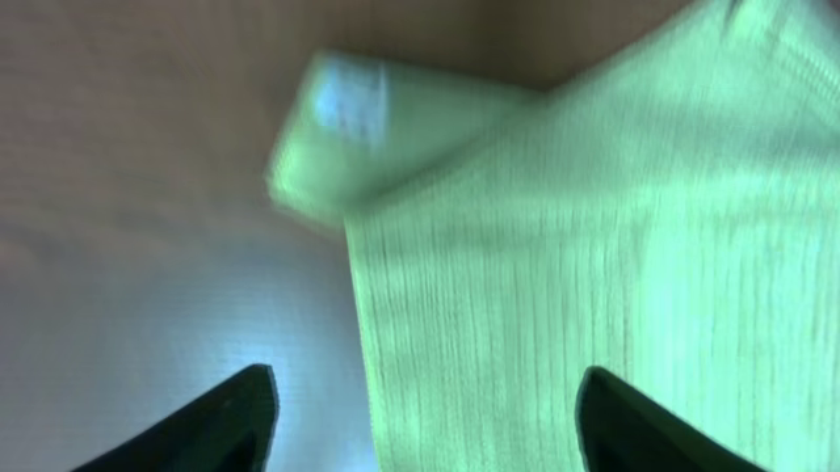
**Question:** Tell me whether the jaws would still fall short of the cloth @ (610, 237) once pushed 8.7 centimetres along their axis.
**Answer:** Yes.

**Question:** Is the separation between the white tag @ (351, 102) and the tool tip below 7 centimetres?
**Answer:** No.

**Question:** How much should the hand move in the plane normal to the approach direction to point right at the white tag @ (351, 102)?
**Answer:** 3.1 centimetres to the left; 4.3 centimetres up.

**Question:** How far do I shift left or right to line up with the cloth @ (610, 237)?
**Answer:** 9.2 centimetres to the right.

